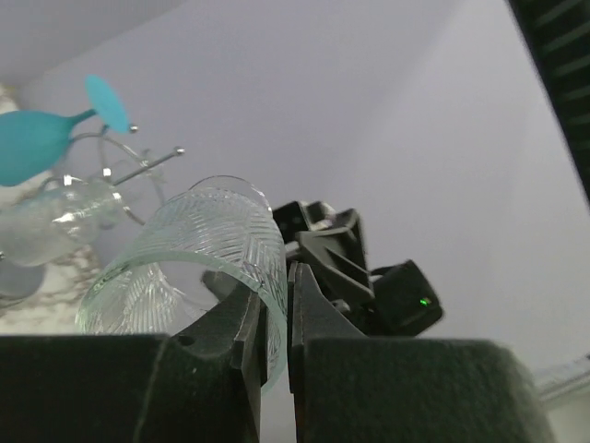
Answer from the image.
How far is the spot at pixel <72, 232> from me, looking through this camera? A rough figure will do.
Answer:
37 centimeters
How far is the spot at pixel <170, 291> from me, looking through this camera? A rough figure will do.
Answer:
15 centimeters
How far is the spot at pixel <532, 85> from me, looking through this camera? A rough figure will do.
Answer:
68 centimeters
How far is the spot at pixel <359, 153> from me, looking through this camera? A rough figure will do.
Answer:
71 centimeters
